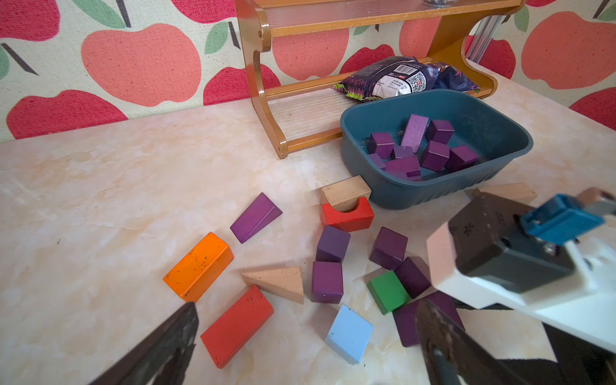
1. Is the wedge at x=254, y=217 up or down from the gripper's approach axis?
down
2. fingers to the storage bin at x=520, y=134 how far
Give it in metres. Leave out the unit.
0.381
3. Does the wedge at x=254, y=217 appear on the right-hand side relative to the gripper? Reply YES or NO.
NO
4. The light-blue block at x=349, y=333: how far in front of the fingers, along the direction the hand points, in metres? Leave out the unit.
0.046
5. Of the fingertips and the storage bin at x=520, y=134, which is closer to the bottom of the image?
the fingertips
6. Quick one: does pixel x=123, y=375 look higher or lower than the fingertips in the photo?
lower
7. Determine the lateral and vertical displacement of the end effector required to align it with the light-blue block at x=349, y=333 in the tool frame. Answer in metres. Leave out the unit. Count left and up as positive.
(-0.038, -0.094)
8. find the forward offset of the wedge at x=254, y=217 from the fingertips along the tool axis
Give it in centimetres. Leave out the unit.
16.0
